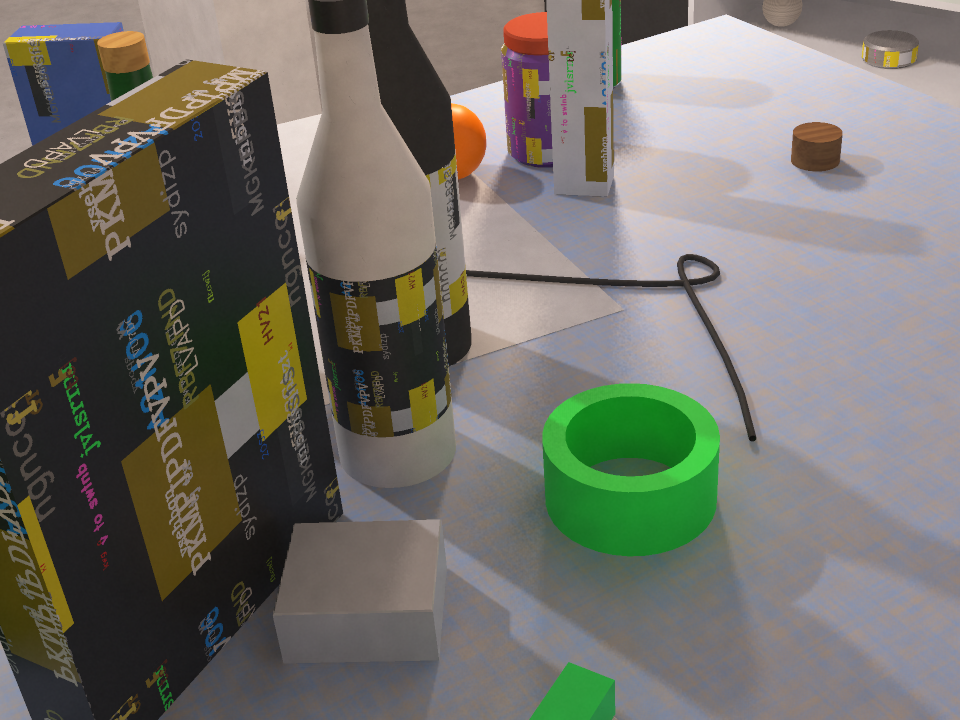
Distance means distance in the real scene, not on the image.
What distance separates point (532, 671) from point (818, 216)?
532 millimetres

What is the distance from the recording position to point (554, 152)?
1082mm

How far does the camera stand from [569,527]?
740 millimetres

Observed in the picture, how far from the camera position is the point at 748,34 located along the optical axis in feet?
4.544

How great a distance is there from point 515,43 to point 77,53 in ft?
1.184

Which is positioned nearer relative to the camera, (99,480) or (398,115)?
(99,480)

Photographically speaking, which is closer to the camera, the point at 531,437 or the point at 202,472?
the point at 202,472

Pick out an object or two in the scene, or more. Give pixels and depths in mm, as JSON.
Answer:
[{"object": "cylinder", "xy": [816, 146], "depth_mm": 1095}, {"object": "box", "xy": [362, 592], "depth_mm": 667}]

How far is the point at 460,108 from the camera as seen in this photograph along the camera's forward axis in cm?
111.2

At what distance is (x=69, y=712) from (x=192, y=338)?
0.628ft

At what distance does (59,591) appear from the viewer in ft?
1.859

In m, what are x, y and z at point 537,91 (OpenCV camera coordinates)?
(0.050, -0.233, 1.104)

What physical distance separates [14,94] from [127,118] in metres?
3.065

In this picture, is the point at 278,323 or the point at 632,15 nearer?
the point at 278,323

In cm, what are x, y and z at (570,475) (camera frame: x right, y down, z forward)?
(5.1, 6.5, 71.8)

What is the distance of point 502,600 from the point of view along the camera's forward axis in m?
0.708

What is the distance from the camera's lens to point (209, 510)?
0.653m

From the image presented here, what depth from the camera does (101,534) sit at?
0.583 meters
